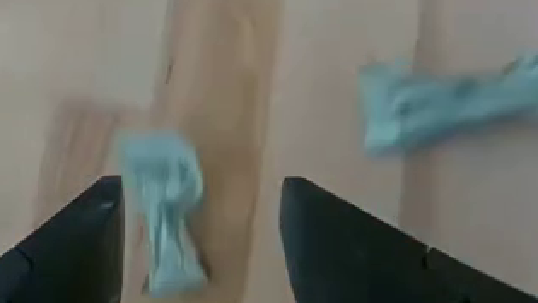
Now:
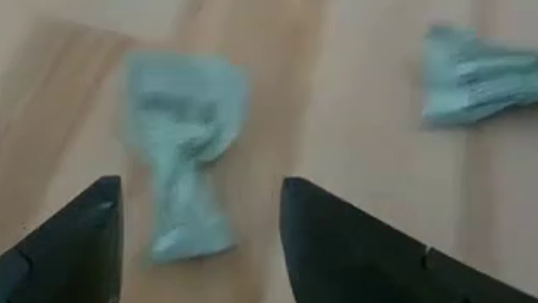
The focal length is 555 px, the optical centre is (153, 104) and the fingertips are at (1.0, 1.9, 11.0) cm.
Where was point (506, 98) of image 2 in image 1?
[435, 125]
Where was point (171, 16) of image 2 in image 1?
[151, 81]
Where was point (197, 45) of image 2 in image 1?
[171, 106]
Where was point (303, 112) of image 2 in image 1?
[260, 152]
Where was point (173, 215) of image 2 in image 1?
[161, 258]
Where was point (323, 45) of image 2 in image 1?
[273, 90]
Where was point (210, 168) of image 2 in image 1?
[187, 217]
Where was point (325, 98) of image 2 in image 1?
[280, 138]
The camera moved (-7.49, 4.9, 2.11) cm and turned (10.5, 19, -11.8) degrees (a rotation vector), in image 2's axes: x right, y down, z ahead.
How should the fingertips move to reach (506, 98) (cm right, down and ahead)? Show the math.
Match in image 1: (435, 125)
Lens distortion: small
Without the rotation = (435, 125) rotated by (-10.5, -19, 11.8) degrees = (217, 257)
Shift in x = 217 - 506 = -289 px
Pixels from centre = 217 - 153 = 64 px
Depth = (focal length * move right - pixels from centre * move ahead) / shift = (555 * (-7.49) - 64 * 2.11) / (-289) = (-4156.95 - 135.04) / (-289) = -4291.99 / (-289) = 14.9 cm
Right of the camera = (x - centre x) * depth / focal length = (506 - 153) * 14.9 / 555 = 9.5 cm
Down from the camera = (y - centre y) * depth / focal length = (98 - 104) * 14.9 / 555 = -0.2 cm
From the fingertips = (right, down, depth) - fingertips = (9.5, -0.2, 14.9) - (1.0, 1.9, 11.0) = (8.5, -2.1, 3.9) cm
Is that point where the fingertips would close? no
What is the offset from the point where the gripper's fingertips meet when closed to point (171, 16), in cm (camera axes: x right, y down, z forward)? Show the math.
Match in image 1: (151, 81)
Lens distortion: small
Without the rotation = (151, 81) rotated by (-10.5, -19, 11.8) degrees = (-46, 165)
Shift in x = -46 - 171 = -217 px
Pixels from centre = -46 - 153 = -199 px
Depth = (focal length * move right - pixels from centre * move ahead) / shift = (555 * (-7.49) - (-199) * 2.11) / (-217) = (-4156.95 - (-419.89)) / (-217) = -3737.06 / (-217) = 17.2 cm
Right of the camera = (x - centre x) * depth / focal length = (171 - 153) * 17.2 / 555 = 0.6 cm
Down from the camera = (y - centre y) * depth / focal length = (16 - 104) * 17.2 / 555 = -2.7 cm
From the fingertips = (right, down, depth) - fingertips = (0.6, -2.7, 17.2) - (1.0, 1.9, 11.0) = (-0.4, -4.6, 6.2) cm
Is that point where the fingertips would close? no
